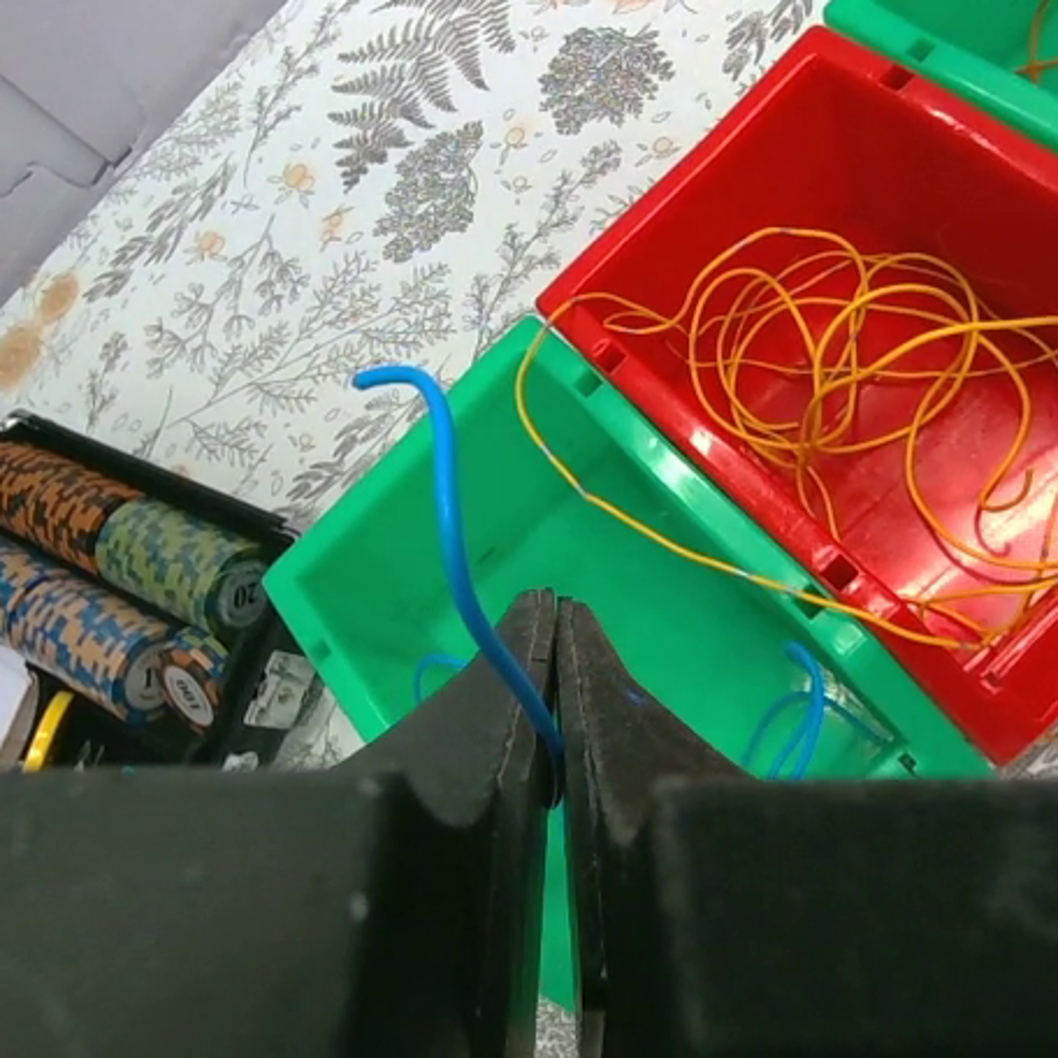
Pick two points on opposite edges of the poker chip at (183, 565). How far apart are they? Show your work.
Actual size: about 3.7 cm
Edges: (164, 610), (203, 521)
Size in pixels = sqrt((203 - 164)^2 + (610 - 521)^2) = 97 px
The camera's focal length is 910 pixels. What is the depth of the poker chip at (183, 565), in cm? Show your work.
Depth = focal length * actual size / size in pixels = 910 * 3.7 / 97 = 34.7 cm
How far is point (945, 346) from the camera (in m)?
0.301
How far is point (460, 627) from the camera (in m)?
0.339
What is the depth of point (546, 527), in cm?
33.7
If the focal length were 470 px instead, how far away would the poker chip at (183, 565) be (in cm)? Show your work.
Depth = focal length * actual size / size in pixels = 470 * 3.7 / 97 = 17.9 cm
